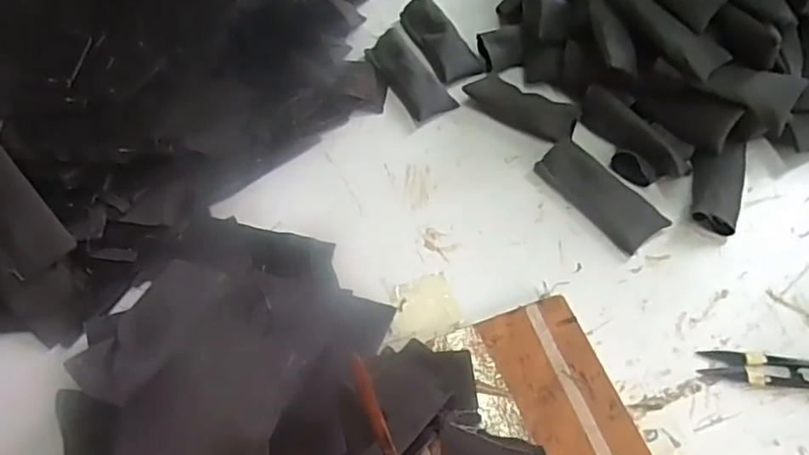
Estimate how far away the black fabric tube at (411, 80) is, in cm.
56.5
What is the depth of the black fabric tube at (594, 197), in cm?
49.1
